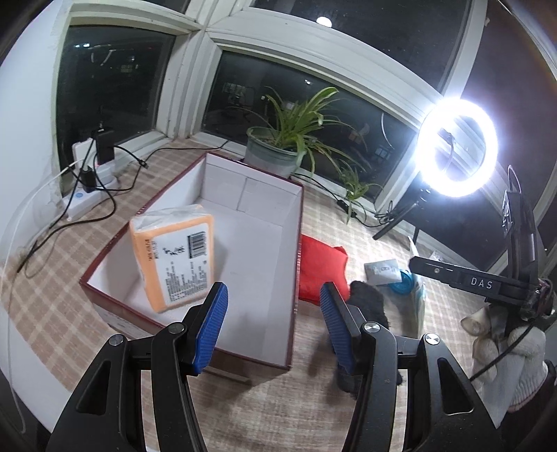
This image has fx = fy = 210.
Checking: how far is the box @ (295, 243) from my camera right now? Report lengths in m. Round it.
0.26 m
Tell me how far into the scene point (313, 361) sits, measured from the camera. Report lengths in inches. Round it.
10 in
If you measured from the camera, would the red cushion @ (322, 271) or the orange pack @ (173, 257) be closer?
The orange pack
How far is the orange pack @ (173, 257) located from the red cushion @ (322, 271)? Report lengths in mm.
216 mm
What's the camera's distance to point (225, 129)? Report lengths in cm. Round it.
62 cm
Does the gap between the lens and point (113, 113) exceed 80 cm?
No
